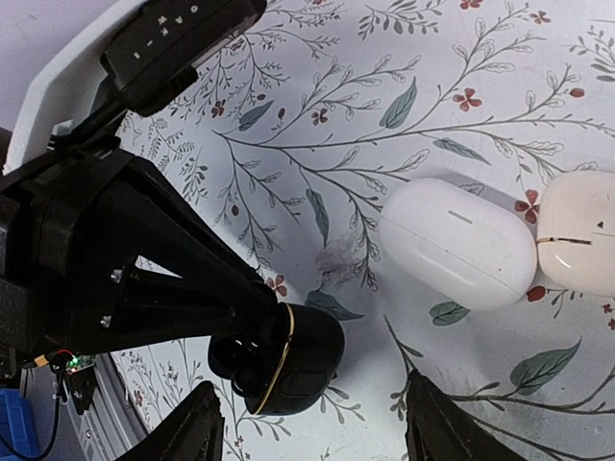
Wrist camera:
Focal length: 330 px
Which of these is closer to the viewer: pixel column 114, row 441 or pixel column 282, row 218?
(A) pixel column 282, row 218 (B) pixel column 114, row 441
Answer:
(A)
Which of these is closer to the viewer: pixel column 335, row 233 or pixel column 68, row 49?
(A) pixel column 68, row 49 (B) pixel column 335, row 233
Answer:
(A)
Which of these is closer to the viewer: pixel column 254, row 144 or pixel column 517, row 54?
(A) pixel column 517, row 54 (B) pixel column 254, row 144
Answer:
(A)
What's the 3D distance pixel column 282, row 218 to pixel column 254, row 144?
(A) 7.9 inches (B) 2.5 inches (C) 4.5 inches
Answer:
(B)
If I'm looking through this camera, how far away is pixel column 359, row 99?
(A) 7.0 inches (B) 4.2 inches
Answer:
(A)
